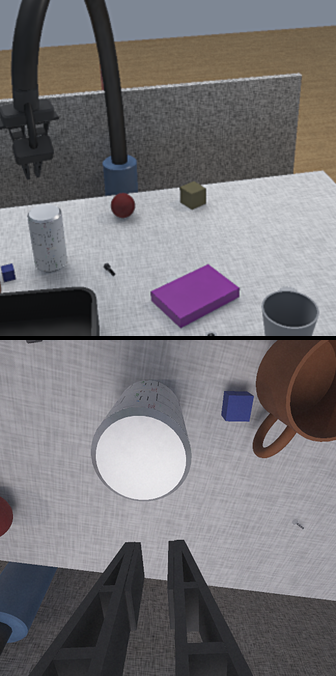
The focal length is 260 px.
Let me know the depth of the can at (143,444). In millimeters, please. Answer: 163
The surface at (89,381) and the cube at (237,406): distance, in millimeters? Answer: 144
What's the camera's distance to the cube at (237,406), in millimeters? Answer: 245
